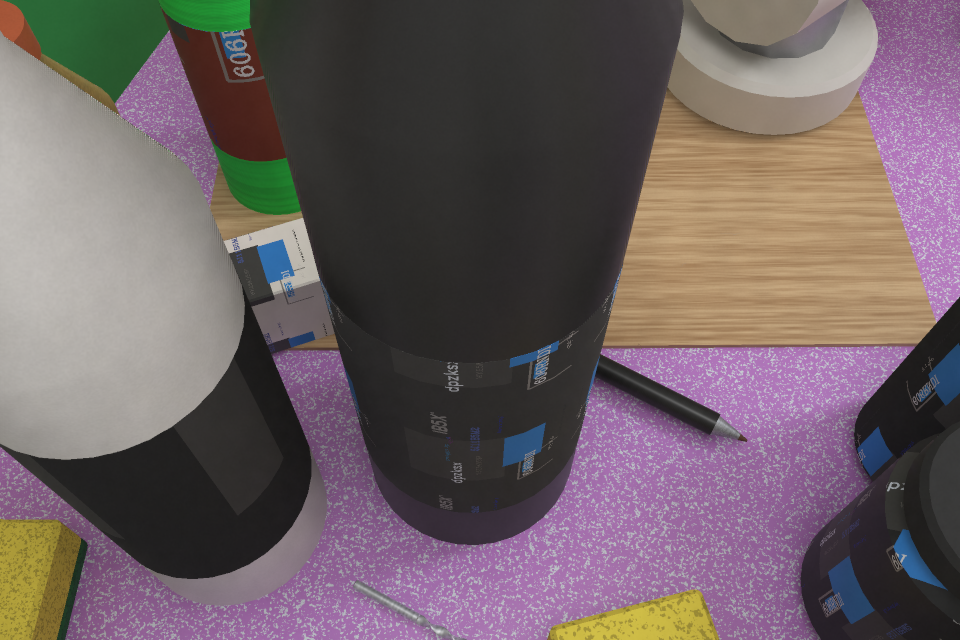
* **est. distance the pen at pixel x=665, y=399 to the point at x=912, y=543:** 128 millimetres
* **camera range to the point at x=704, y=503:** 360 millimetres
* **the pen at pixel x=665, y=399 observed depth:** 371 millimetres
